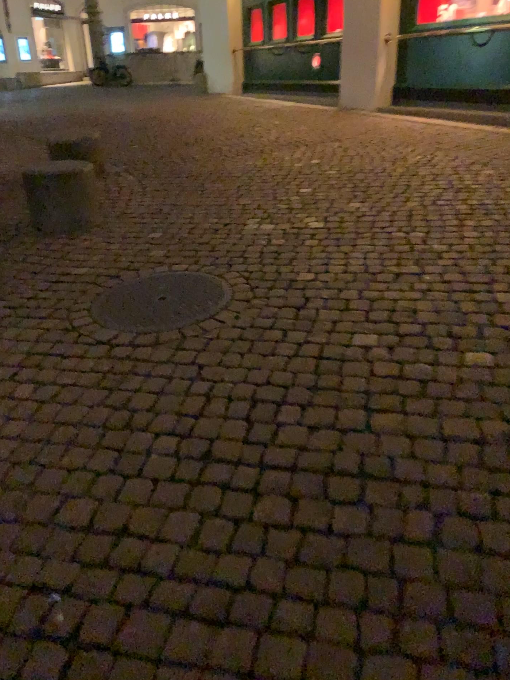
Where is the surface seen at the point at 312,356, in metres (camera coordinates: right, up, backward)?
(0.23, -0.07, -2.32)

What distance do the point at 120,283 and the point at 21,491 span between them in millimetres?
1538

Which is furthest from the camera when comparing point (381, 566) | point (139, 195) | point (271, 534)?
point (139, 195)

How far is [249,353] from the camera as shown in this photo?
7.83 feet

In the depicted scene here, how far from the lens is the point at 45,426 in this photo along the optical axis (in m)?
2.08

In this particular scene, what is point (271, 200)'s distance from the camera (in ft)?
14.0

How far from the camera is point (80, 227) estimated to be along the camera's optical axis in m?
4.01

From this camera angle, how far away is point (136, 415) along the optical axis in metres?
2.08

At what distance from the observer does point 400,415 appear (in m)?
1.94

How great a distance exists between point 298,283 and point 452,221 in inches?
50.6

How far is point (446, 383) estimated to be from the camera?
2.07 metres

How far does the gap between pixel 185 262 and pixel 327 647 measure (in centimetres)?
243

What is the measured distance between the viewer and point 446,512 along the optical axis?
1.56 metres

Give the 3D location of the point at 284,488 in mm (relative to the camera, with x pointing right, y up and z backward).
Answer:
(89, -441, -1695)

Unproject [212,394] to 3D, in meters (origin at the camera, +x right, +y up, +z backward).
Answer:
(-0.16, -0.21, -2.16)

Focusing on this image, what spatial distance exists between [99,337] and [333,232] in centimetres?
168

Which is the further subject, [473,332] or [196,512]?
[473,332]

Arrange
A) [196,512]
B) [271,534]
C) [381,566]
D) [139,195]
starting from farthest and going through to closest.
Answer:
[139,195] → [196,512] → [271,534] → [381,566]

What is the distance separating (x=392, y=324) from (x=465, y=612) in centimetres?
137

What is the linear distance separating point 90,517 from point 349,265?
1988 millimetres

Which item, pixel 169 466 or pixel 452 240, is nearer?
pixel 169 466

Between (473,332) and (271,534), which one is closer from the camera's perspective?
(271,534)

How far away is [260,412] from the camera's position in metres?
2.03
